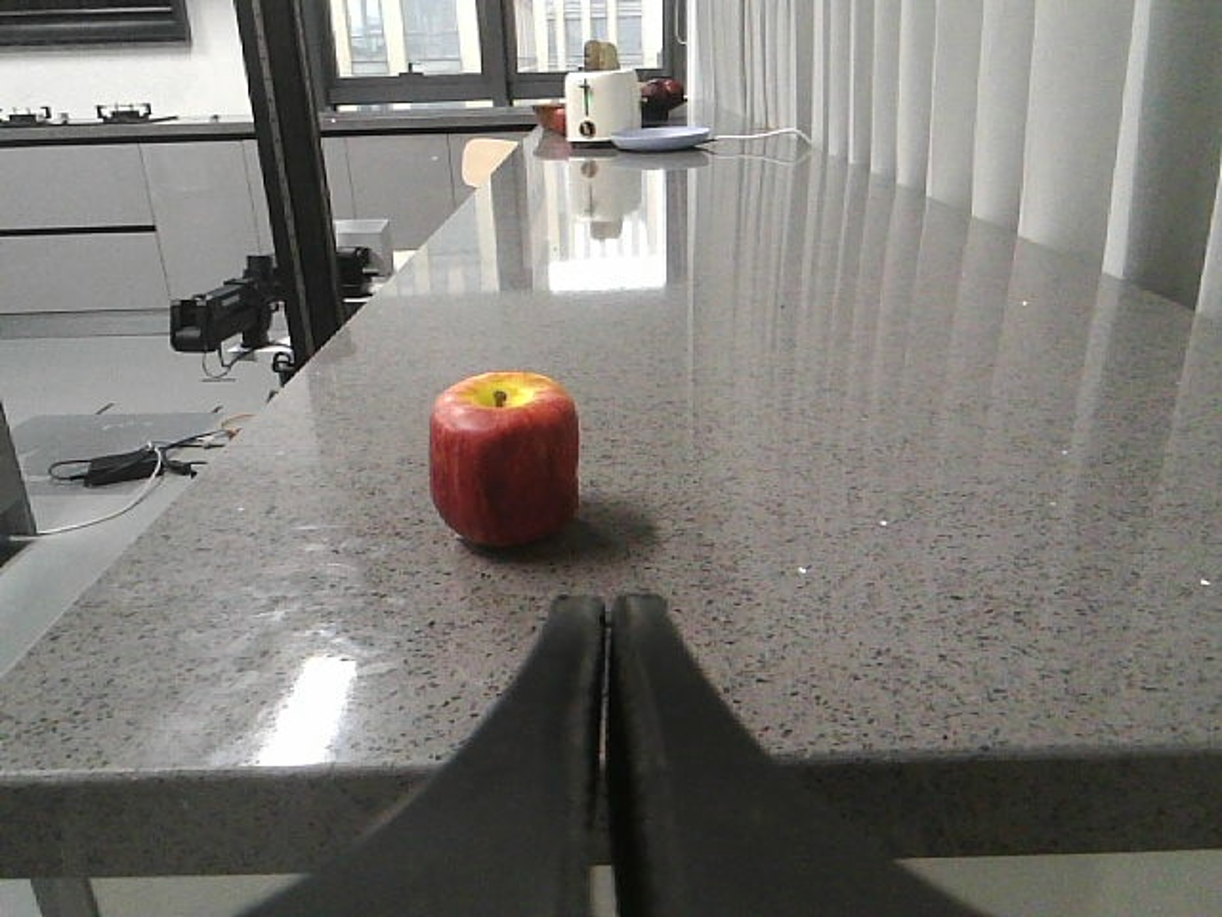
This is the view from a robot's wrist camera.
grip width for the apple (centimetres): 6.2
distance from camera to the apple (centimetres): 38.0
